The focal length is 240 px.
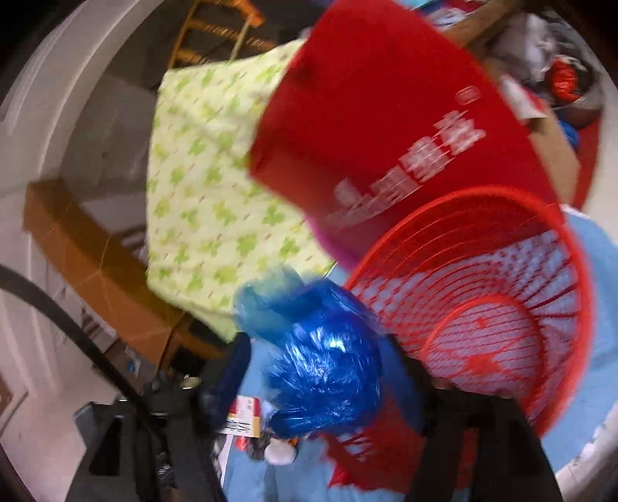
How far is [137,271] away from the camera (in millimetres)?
1201

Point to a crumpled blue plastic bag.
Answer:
(325, 367)

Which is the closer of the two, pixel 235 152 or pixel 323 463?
pixel 323 463

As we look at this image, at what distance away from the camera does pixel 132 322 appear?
40.94 inches

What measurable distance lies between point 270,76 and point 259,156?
0.465 metres

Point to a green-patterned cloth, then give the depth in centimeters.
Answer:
[201, 193], 103.2 centimeters

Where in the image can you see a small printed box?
[243, 417]

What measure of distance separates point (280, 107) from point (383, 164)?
11.0cm

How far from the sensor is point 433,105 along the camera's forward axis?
0.458 feet

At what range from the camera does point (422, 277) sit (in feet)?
0.833

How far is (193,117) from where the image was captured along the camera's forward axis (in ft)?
2.562

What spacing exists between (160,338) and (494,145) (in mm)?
1453

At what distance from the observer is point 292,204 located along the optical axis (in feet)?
1.139

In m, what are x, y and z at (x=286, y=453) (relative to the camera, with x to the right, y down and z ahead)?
(-0.049, 0.332, 0.340)

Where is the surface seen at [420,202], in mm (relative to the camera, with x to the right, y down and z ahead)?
(111, -73, 221)

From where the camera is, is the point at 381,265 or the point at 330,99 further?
the point at 381,265

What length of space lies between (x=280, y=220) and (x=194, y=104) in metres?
0.707

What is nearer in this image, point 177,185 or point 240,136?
point 240,136

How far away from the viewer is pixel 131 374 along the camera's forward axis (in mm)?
2973

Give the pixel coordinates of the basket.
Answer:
(483, 251)

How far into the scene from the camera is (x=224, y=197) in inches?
40.95
